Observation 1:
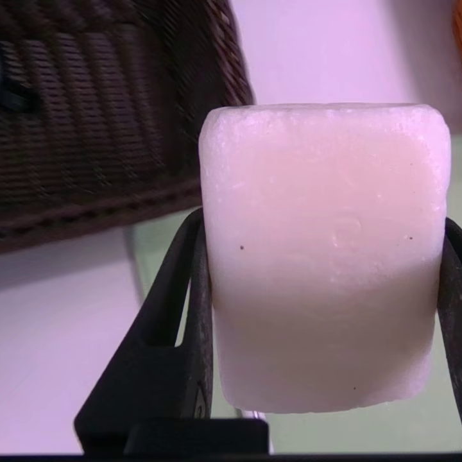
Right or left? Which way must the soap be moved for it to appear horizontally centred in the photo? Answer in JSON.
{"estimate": "left"}
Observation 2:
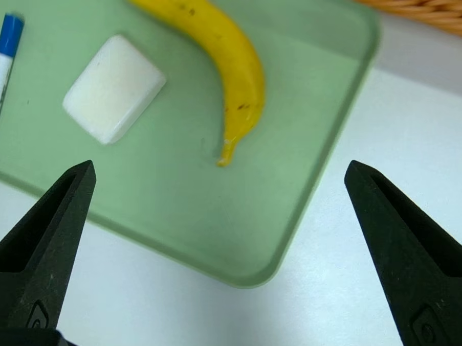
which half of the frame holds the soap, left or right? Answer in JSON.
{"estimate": "left"}
